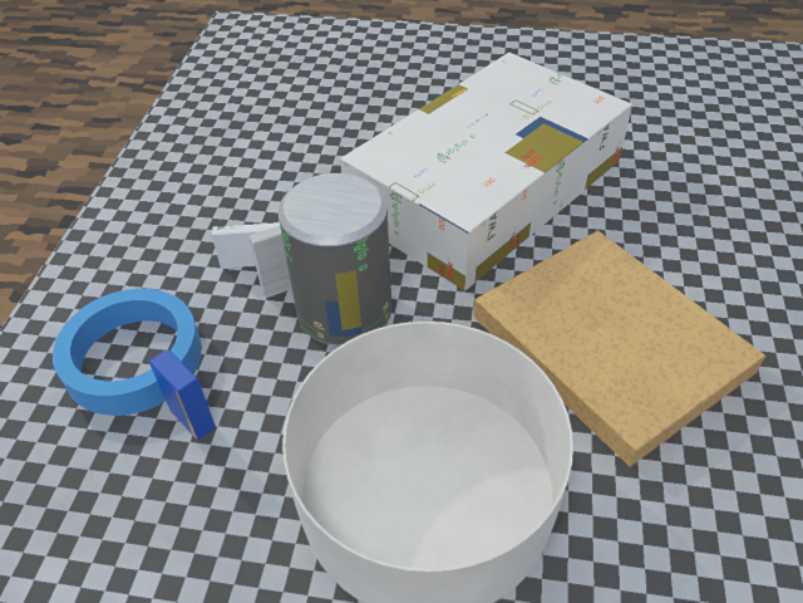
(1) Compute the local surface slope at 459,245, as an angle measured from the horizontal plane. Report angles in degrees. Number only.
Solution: 90
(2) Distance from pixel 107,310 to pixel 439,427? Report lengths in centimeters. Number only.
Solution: 26.7
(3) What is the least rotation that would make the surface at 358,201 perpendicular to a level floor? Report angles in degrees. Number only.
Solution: 90
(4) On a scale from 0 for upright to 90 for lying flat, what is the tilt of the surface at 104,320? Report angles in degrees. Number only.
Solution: 0
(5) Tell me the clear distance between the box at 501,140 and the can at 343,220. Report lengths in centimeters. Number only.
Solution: 4.2
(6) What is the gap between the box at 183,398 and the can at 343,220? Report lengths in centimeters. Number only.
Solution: 9.6
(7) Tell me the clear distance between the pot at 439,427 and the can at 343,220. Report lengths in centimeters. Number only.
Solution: 4.7
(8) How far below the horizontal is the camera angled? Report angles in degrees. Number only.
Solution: 47
